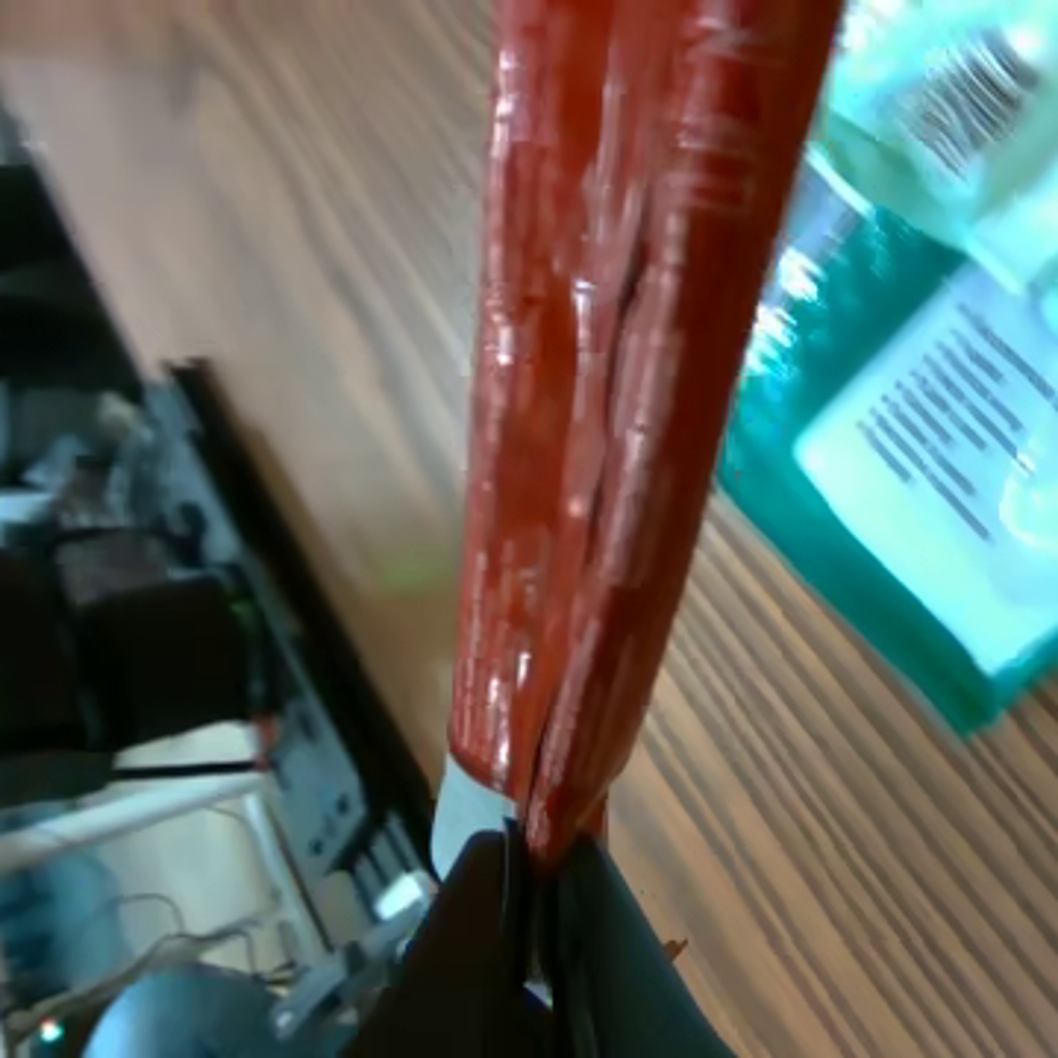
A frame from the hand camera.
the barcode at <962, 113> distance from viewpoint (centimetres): 14
